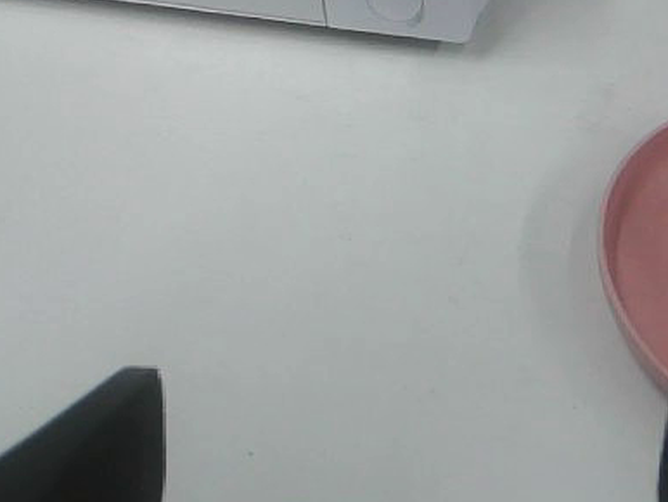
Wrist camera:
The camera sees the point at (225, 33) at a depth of 57.6 centimetres.
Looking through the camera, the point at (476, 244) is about 44.2 centimetres away.
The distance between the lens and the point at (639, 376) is 38.4 centimetres.
